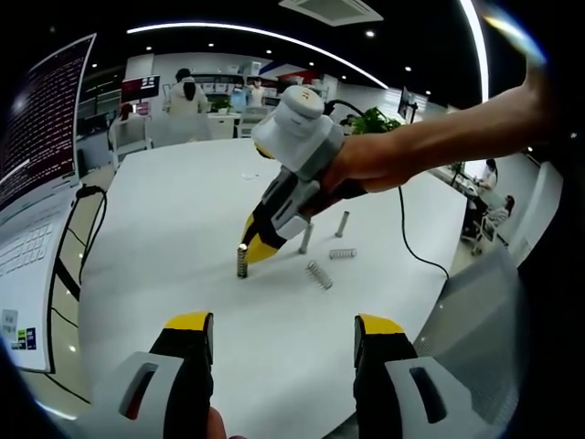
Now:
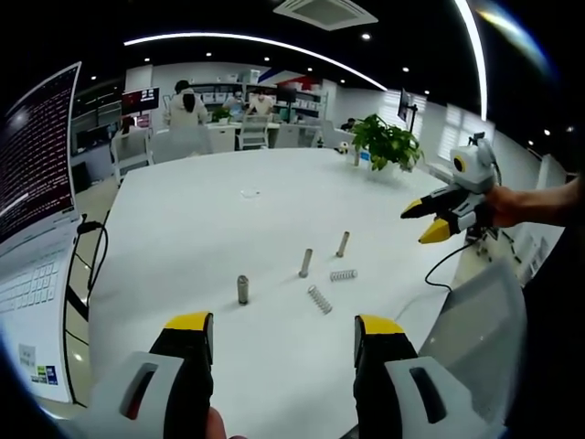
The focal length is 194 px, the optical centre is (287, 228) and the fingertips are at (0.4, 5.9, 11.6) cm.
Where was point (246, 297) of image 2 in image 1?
[245, 270]
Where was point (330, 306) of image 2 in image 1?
[330, 282]
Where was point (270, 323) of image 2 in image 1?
[269, 297]
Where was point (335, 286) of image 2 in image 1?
[334, 264]
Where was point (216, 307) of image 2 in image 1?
[213, 281]
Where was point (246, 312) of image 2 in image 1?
[245, 285]
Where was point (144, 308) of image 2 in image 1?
[139, 283]
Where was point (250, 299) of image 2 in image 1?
[250, 273]
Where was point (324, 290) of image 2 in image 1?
[324, 266]
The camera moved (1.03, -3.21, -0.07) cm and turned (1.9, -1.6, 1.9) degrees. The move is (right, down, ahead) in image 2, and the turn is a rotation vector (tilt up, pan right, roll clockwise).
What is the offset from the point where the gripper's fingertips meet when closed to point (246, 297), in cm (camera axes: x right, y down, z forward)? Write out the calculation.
Same point in image 1: (245, 270)
Lens distortion: too large to triangulate
Depth ≈ 26.9 cm
Right of the camera ≈ -6.2 cm
Down from the camera ≈ 10.3 cm
From the fingertips = (right, down, depth) - fingertips = (-6.2, 10.3, 26.9) - (0.4, 5.9, 11.6) = (-6.6, 4.4, 15.3) cm
Would closing now pinch that exact spot? no
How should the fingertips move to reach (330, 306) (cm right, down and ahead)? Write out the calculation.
Same point in image 1: (330, 282)
Lens distortion: too large to triangulate
Depth ≈ 28.6 cm
Right of the camera ≈ 6.7 cm
Down from the camera ≈ 12.5 cm
From the fingertips = (right, down, depth) - fingertips = (6.7, 12.5, 28.6) - (0.4, 5.9, 11.6) = (6.3, 6.6, 17.0) cm
Would closing now pinch that exact spot? no
